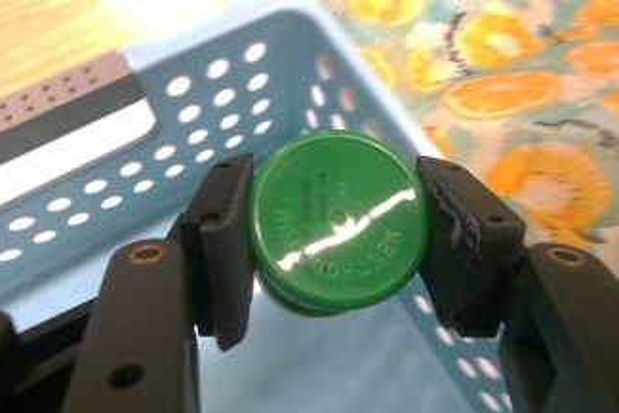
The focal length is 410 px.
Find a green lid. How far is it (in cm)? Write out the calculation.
Pixel: (338, 202)
Endpoints: (339, 132), (339, 313)
Apparent size = 313 - 132 = 181 px
True size ≈ 3.7 cm
Depth = focal length * true size / apparent size = 410 * 3.7 / 181 = 8.4 cm
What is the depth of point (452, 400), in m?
0.179
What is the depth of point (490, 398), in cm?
15.9
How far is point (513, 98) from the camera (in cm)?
18.3
